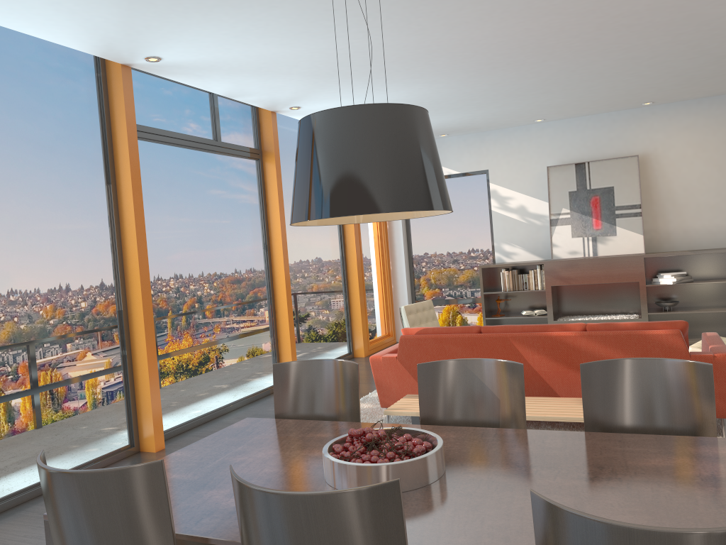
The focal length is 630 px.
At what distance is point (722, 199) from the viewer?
825cm

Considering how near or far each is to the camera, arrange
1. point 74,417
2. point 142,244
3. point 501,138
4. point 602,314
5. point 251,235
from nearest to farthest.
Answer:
1. point 74,417
2. point 142,244
3. point 251,235
4. point 602,314
5. point 501,138

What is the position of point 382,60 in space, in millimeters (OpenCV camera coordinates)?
(171, -1809, 5517)

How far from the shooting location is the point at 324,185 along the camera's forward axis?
196cm

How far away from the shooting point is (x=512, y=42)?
530 centimetres

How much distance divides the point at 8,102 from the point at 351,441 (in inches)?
142

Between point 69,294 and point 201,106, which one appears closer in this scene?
point 69,294

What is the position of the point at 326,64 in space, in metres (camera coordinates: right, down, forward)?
(-0.32, -1.77, 5.49)

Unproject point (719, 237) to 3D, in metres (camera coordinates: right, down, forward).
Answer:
(4.70, -0.39, 8.29)

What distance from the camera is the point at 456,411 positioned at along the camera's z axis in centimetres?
284

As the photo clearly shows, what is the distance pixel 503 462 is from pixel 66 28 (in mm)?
3931

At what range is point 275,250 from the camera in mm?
7132

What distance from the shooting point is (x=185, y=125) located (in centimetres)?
601

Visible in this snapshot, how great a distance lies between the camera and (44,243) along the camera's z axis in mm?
4516

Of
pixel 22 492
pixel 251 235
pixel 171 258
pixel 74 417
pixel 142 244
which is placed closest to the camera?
pixel 22 492

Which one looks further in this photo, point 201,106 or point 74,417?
point 201,106

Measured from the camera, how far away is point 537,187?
9206 mm

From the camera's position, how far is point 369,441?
222cm

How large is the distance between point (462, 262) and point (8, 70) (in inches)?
271

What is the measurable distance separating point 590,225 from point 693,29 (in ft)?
11.9

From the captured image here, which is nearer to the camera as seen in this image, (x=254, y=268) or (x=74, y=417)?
(x=74, y=417)

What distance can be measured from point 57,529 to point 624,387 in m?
2.10

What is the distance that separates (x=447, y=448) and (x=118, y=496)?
1.23 metres
